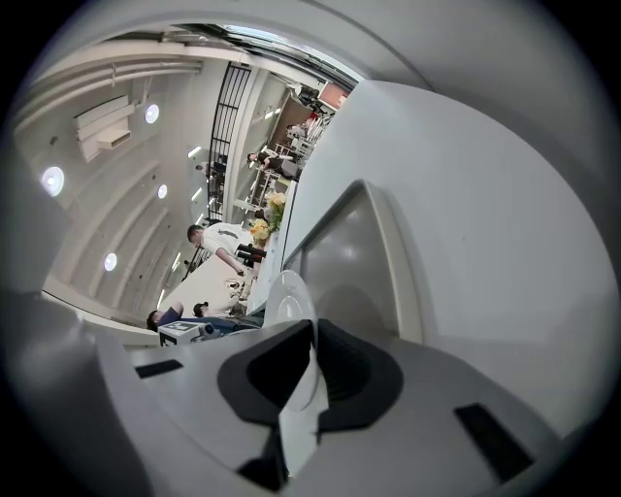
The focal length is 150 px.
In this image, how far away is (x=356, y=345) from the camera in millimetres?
69

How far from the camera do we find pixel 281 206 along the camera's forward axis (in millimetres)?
838

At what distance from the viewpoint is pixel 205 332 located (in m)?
0.20

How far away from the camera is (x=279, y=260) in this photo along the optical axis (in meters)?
0.59

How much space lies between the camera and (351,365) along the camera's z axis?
0.07m

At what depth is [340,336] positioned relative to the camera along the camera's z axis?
79mm

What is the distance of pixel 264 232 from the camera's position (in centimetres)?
97.6

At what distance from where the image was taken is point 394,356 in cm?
5.7
